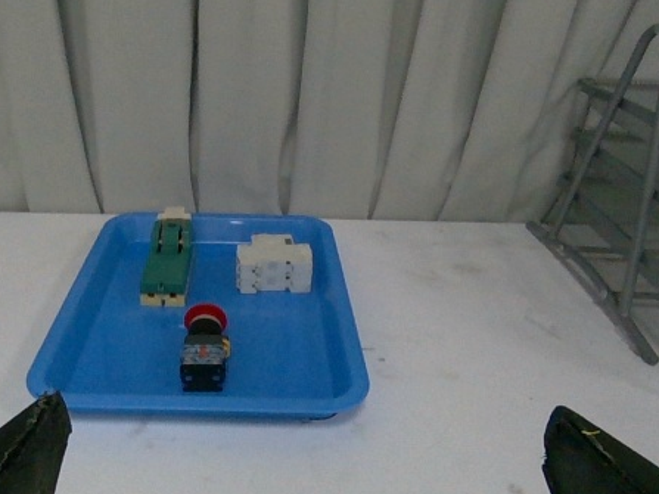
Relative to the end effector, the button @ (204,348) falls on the left.
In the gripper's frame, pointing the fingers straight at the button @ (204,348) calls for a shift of 4 cm left and 22 cm down.
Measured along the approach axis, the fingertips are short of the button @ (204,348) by 31 cm.
